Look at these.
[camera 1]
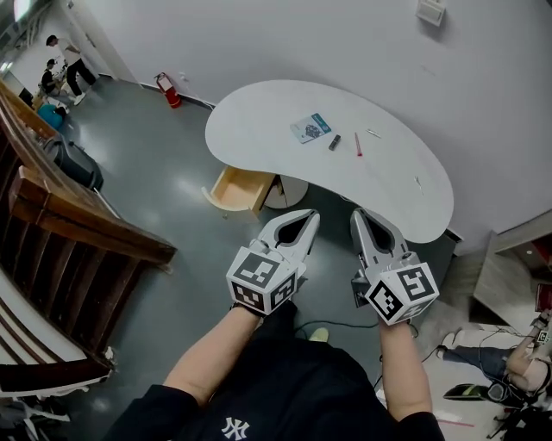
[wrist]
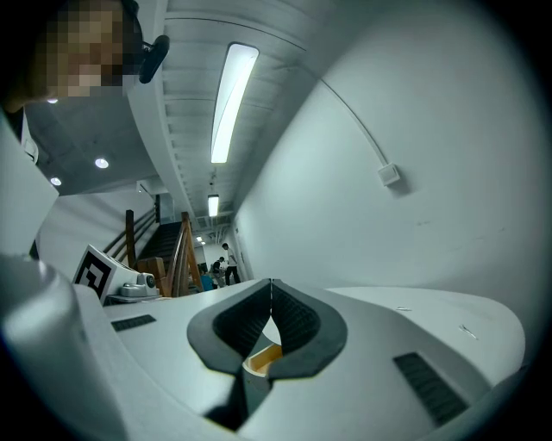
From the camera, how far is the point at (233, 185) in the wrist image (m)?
It's roughly 2.54 m from the lens.
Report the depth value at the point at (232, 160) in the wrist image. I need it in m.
About 1.81 m.
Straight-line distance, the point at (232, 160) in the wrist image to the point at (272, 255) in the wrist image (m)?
Somewhere around 1.52 m.
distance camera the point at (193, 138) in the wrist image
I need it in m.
Looks like 1.22 m.
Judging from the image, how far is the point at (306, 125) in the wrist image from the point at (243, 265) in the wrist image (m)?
Just about 3.44 m.
